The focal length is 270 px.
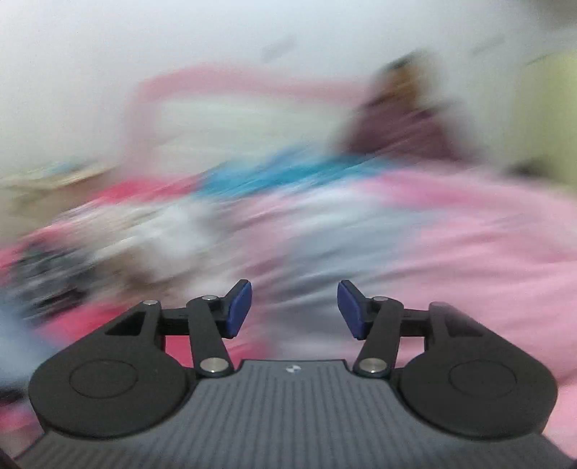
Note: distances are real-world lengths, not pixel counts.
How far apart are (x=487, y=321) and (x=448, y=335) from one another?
0.426 feet

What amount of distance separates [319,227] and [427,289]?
13.0 cm

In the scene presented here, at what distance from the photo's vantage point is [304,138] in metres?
1.18

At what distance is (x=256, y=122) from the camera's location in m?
1.15

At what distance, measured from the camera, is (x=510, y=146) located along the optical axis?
1262mm

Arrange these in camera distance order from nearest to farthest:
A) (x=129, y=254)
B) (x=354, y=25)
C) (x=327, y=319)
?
(x=327, y=319)
(x=129, y=254)
(x=354, y=25)

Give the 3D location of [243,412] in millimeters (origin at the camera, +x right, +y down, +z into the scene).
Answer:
(-10, 35, 44)

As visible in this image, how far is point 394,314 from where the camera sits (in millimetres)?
87

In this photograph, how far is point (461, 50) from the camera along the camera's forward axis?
1.07m

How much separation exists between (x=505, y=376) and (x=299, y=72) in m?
1.36

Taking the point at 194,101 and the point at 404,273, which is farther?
the point at 194,101

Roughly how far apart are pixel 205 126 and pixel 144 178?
41.6 cm

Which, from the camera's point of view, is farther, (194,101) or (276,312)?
(194,101)

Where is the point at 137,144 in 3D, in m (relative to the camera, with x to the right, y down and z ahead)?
(-0.812, -0.463, 1.170)

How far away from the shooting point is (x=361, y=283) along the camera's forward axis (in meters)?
0.23

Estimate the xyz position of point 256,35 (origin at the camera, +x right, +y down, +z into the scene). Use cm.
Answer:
(-18.8, -98.8, 107.0)

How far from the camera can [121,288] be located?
0.41m

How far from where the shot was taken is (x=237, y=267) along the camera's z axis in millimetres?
443

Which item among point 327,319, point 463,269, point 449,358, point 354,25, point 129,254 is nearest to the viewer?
point 449,358

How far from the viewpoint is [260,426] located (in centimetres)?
4.1

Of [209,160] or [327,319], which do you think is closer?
[327,319]

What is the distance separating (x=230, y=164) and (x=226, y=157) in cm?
3.9

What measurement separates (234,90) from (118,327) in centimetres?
128.3
